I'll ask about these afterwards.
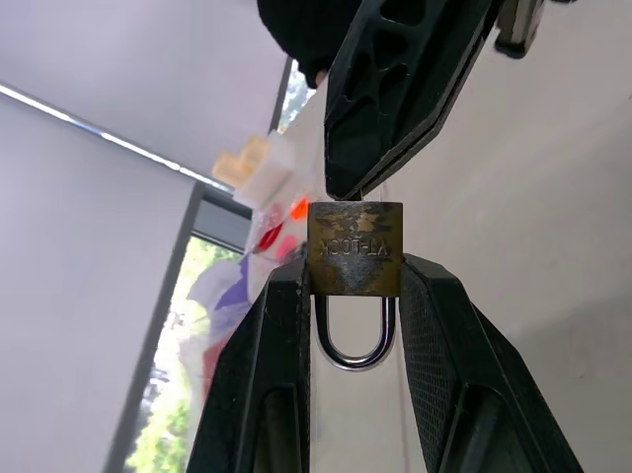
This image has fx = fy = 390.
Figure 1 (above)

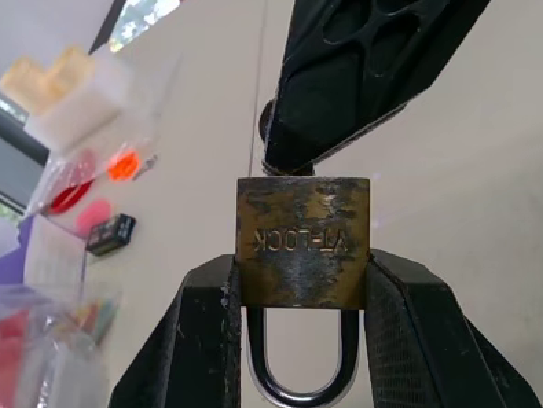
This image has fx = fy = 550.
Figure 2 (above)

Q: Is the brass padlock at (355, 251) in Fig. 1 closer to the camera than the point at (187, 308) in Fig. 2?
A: Nope
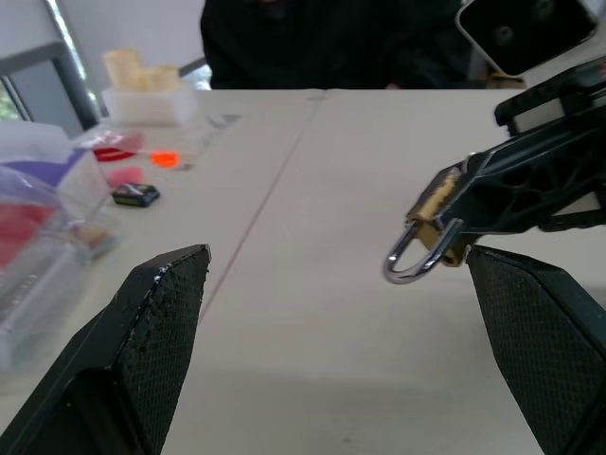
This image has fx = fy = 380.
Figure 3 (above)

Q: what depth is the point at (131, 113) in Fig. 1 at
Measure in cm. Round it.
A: 94cm
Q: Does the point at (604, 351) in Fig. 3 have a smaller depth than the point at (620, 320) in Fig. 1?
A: Yep
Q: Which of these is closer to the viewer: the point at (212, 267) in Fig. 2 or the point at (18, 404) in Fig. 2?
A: The point at (212, 267) in Fig. 2
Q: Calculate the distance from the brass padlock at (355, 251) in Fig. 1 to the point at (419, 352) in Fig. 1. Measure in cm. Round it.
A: 3cm
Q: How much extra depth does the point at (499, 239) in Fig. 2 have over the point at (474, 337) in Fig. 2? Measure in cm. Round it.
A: 17cm
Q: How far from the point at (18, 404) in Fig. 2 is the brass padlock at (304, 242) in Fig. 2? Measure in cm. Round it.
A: 28cm
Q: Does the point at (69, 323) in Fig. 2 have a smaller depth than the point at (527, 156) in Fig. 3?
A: Nope
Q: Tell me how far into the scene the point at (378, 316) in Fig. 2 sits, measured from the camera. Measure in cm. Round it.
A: 9cm
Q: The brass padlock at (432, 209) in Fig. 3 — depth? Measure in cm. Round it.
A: 11cm
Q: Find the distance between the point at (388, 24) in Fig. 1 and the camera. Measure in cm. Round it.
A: 8cm
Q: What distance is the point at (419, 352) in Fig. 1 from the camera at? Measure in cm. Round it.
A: 8cm
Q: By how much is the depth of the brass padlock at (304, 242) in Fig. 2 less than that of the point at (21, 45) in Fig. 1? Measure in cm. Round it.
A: 75cm
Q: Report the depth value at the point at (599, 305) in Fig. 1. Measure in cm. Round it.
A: 18cm
